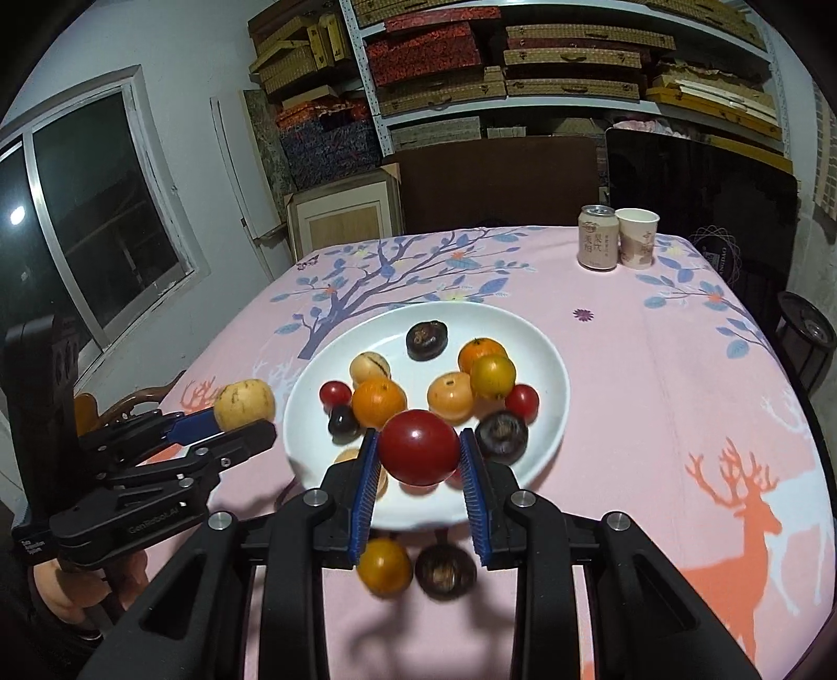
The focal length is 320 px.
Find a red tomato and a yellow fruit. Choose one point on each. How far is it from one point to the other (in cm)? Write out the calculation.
Red tomato: pixel (419, 446), depth ≈ 10.7 cm
Yellow fruit: pixel (385, 568), depth ≈ 16.8 cm
Difference across the image ≈ 10.3 cm
Depth difference = 16.8 − 10.7 = 6.1 cm
Distance = √(difference across the image² + depth difference²) = √(10.3² + 6.1²) = 12.0 cm
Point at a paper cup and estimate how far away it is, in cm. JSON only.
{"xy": [637, 238], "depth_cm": 37.5}
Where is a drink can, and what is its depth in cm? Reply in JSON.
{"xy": [598, 238], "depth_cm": 39.3}
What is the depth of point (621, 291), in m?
0.376
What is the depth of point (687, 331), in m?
0.286
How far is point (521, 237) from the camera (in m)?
0.546
